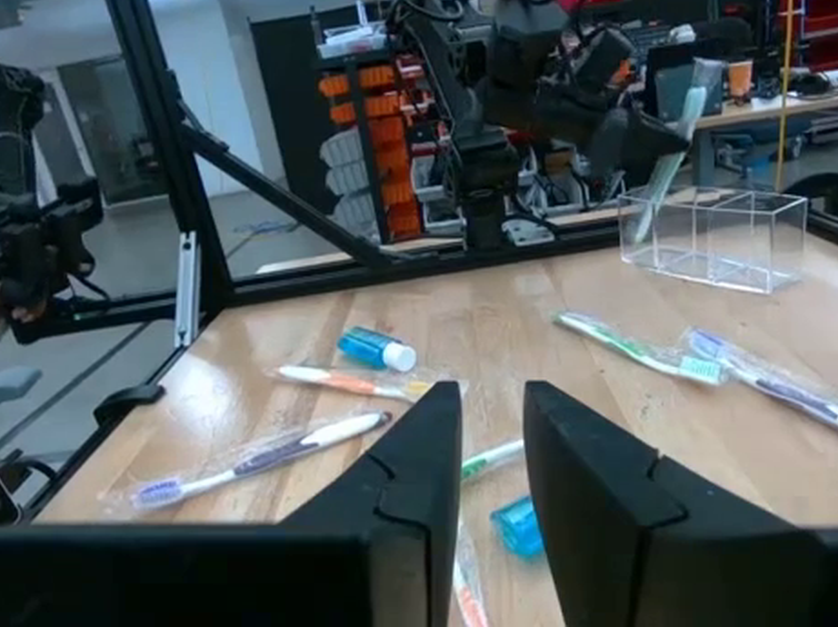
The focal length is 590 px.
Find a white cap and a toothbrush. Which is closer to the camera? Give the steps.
White cap: at (400, 357), depth ≈ 51.7 cm
Toothbrush: at (166, 491), depth ≈ 39.8 cm
Compare the depths: 39.8 < 51.7
Closer: toothbrush
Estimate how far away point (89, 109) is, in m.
4.518
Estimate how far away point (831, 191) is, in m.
0.714
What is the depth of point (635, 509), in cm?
6.2
